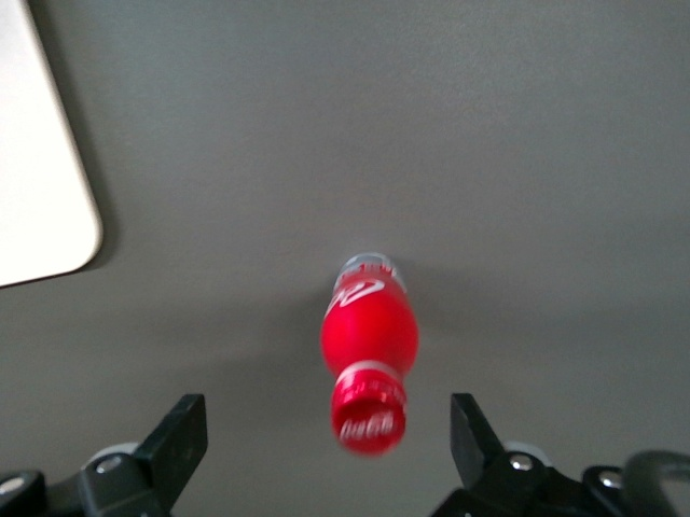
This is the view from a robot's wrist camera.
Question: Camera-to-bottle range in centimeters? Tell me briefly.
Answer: Maybe 17.7 cm.

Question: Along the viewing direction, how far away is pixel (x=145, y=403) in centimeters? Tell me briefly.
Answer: Around 31.2 cm.

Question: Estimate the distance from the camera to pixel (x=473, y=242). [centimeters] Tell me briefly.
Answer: Somewhere near 28.6 cm.

